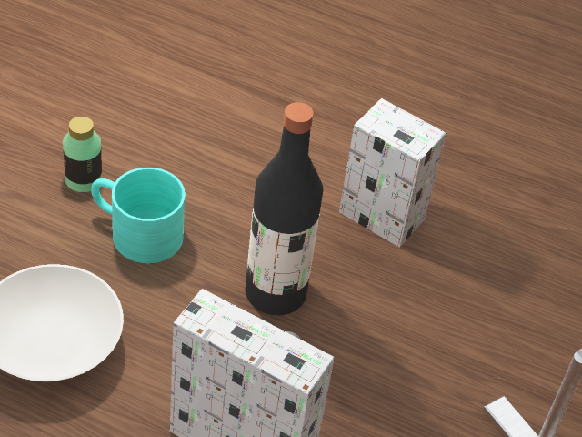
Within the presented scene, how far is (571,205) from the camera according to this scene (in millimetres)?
1687

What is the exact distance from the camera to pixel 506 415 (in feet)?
4.722

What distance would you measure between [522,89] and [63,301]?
0.751 metres

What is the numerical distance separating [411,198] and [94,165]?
0.402 m

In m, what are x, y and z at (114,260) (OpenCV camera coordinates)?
(-0.218, 0.052, 1.554)

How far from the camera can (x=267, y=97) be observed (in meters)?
1.773

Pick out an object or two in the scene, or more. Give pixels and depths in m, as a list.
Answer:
- mug (148,203): 1.600 m
- box (391,171): 1.532 m

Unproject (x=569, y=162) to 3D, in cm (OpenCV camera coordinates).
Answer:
(38.5, -7.7, 174.1)

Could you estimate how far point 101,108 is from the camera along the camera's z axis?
1.729m

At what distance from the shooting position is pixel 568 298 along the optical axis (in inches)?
62.16

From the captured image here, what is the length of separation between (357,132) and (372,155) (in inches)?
1.33

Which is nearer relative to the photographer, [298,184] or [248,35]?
[298,184]

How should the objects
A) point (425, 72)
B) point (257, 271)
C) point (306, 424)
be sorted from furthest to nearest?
point (425, 72)
point (257, 271)
point (306, 424)

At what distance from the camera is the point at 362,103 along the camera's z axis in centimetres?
178.3

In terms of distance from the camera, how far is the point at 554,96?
1830mm

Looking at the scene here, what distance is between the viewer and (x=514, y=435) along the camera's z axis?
1.422 metres

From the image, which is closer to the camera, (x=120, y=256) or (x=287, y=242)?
(x=287, y=242)

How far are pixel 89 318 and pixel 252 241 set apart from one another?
8.43 inches
